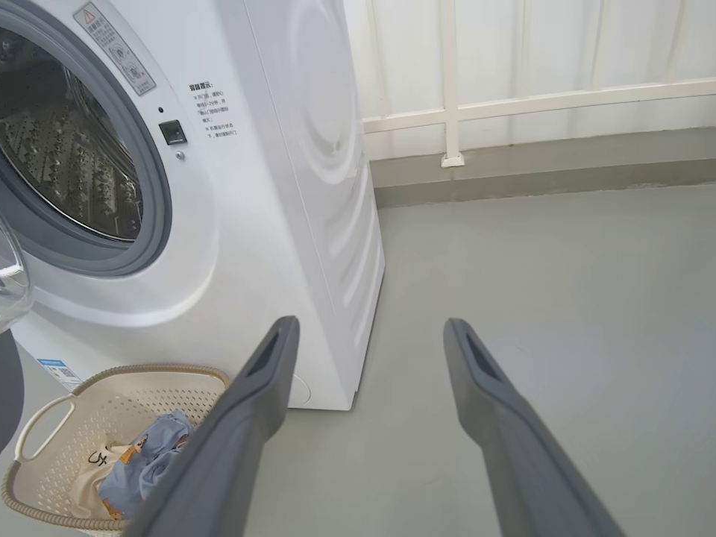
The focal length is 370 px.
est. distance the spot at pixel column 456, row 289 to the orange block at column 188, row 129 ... Orange block not found.
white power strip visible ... False.
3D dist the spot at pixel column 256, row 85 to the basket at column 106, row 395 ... 21in.
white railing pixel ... column 553, row 98
